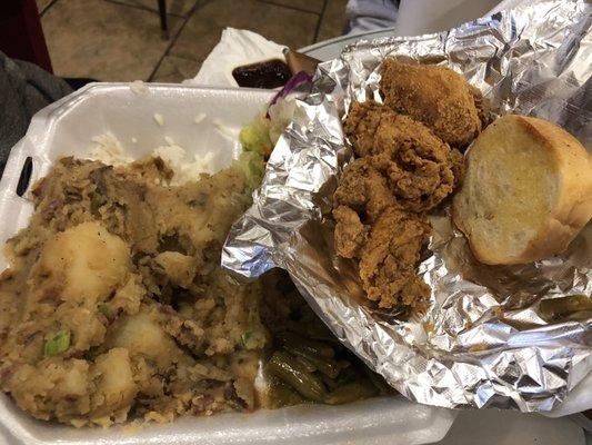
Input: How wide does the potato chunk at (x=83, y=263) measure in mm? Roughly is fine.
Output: 36
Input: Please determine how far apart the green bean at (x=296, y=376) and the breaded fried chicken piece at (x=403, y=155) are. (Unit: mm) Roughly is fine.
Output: 124
